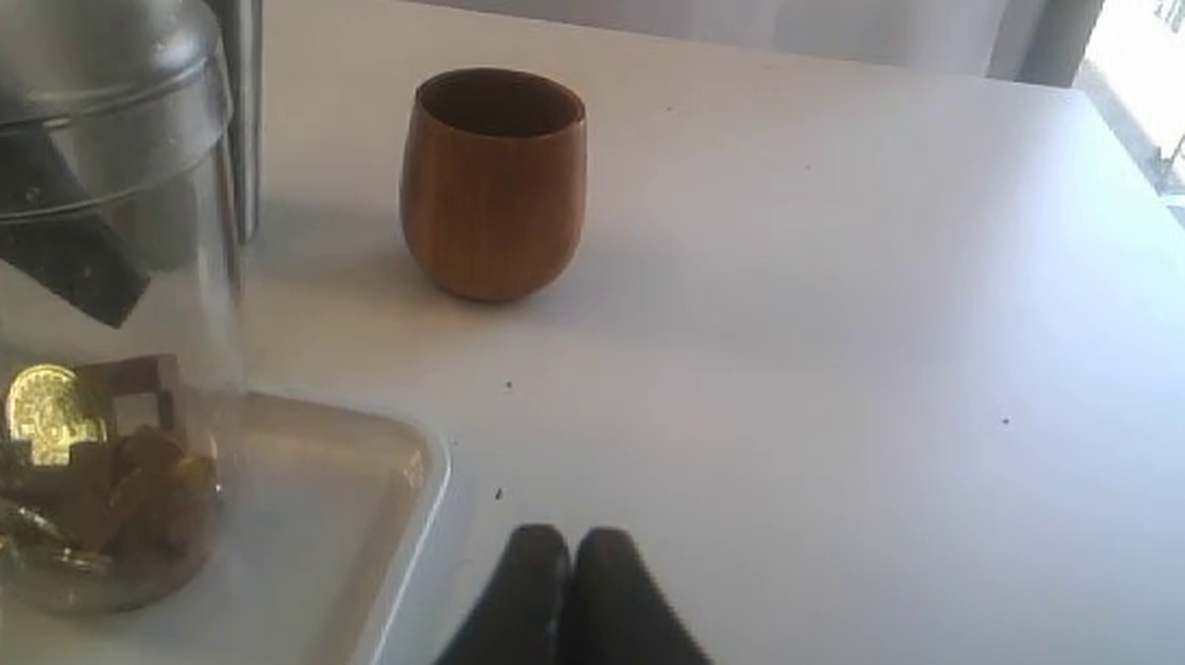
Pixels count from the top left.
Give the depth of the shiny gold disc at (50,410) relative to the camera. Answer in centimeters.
26.3
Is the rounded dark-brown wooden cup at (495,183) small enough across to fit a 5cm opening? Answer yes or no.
No
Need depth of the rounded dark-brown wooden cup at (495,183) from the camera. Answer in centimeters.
39.5
